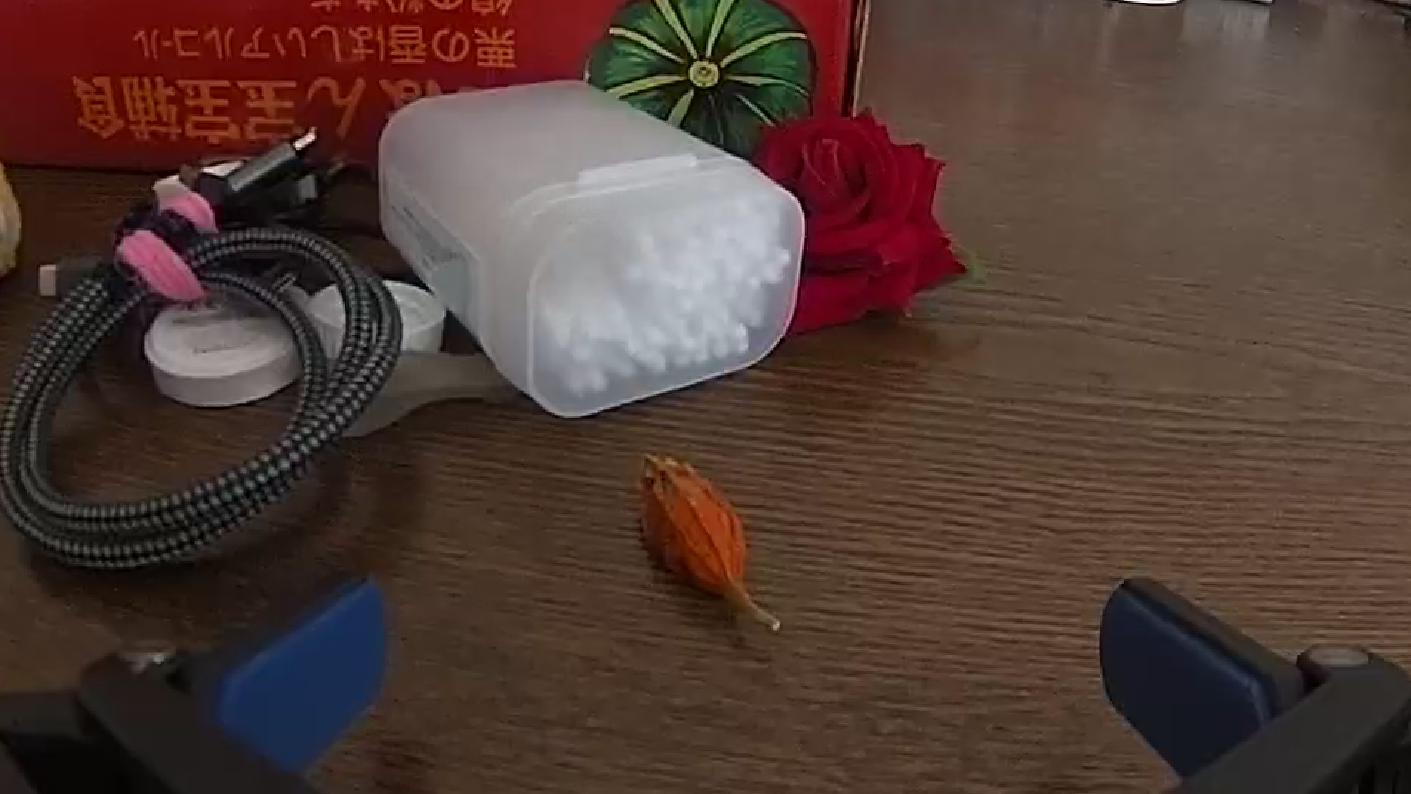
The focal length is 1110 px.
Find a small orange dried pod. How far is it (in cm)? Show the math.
Location: (699, 538)
Edge pixels: (677, 579), (739, 516)
Apparent size = √((739 - 677)² + (579 - 516)²) = 88 px
Physical size ≈ 1.5 cm
Distance = focal length · physical size / apparent size = 1110 · 1.5 / 88 = 18.9 cm
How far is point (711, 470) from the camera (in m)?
0.210
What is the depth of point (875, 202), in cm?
24.8
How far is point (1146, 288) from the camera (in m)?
0.283
